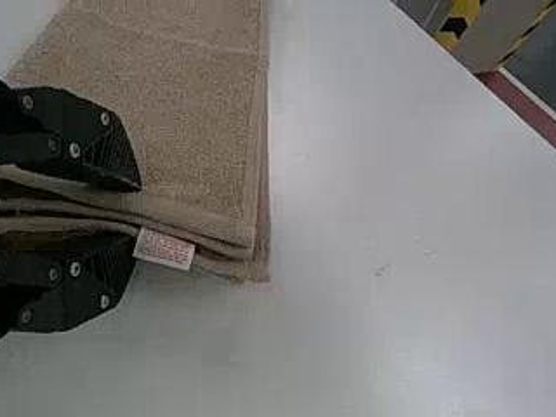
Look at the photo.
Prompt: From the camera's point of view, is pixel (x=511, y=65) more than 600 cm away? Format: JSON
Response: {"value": false}

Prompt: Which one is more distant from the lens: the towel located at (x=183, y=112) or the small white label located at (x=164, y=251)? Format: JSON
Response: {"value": "towel"}

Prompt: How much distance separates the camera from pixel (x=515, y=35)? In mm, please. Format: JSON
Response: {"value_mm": 2430}

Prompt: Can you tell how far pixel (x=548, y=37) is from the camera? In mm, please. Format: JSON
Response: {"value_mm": 3708}

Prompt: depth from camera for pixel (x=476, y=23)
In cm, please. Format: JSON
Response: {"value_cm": 212.0}

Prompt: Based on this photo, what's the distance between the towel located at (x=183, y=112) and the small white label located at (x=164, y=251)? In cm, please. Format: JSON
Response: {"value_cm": 12.7}

